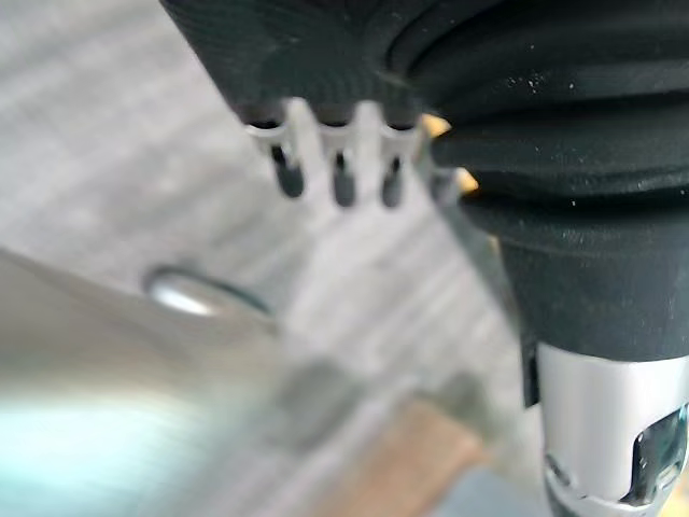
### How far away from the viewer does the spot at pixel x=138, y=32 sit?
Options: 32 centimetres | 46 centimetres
46 centimetres

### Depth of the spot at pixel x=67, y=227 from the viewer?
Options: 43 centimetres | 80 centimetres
43 centimetres

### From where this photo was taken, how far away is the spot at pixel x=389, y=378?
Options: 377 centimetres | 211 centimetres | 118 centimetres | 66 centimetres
66 centimetres

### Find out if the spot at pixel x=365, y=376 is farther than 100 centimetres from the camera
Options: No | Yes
No

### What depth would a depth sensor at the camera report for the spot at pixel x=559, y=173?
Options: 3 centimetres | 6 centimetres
6 centimetres

